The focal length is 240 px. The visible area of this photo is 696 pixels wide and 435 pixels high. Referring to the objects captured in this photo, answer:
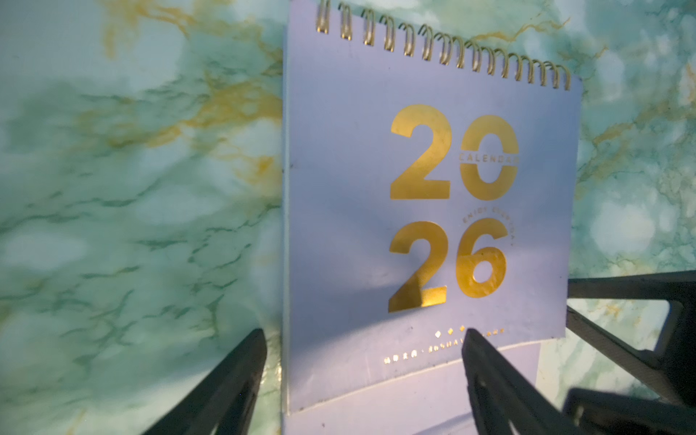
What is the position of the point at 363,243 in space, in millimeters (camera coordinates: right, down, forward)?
(2, 15, 100)

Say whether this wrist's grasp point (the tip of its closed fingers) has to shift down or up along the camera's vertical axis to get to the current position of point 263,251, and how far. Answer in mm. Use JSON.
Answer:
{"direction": "up", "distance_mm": 33}

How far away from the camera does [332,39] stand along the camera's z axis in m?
0.088

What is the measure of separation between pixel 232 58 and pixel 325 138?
42 millimetres

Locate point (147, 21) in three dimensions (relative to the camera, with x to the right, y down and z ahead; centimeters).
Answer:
(-6.8, -5.5, 7.8)

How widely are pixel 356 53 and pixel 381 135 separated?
2.9cm

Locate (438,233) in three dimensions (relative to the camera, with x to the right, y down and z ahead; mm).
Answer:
(36, 13, 111)

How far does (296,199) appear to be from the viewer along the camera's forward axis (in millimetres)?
90

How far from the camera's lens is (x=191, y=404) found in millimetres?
60

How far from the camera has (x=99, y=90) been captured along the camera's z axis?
0.076 meters

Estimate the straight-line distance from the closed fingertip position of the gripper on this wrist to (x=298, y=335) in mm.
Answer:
24

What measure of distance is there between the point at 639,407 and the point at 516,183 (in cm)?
8.5

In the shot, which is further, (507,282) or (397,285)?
(507,282)

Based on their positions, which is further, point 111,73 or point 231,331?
point 231,331

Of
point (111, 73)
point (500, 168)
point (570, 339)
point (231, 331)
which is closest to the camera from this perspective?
point (111, 73)

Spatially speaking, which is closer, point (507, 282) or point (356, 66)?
point (356, 66)

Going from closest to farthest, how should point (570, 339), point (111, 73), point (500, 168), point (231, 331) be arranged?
1. point (111, 73)
2. point (231, 331)
3. point (500, 168)
4. point (570, 339)

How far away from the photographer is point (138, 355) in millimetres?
87

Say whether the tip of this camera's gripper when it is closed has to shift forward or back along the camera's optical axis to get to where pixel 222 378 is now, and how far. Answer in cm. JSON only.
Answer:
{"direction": "back", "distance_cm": 2.6}

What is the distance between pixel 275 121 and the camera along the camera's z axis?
9.3cm

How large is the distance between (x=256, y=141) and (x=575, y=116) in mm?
176

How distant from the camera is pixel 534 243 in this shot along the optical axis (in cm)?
13.6

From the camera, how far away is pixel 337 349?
101mm

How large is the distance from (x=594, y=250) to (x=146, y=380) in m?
0.260

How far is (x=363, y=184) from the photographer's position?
0.097 m

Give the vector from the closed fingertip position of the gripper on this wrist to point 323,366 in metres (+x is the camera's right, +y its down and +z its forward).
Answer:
(-0.015, 0.012, 0.005)

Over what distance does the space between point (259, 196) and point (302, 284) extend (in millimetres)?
36
